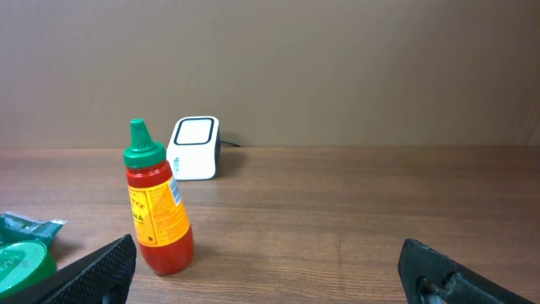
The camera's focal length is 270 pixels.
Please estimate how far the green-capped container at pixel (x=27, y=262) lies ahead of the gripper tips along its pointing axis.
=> 10.2 cm
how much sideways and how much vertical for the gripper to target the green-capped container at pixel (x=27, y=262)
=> left by 21.0 cm, then down by 11.6 cm
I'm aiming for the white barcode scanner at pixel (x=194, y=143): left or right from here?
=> left
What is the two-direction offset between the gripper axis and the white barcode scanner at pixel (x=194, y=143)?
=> left by 14.0 cm, then down by 13.0 cm
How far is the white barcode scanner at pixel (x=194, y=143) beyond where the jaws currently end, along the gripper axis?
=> 40.1 cm
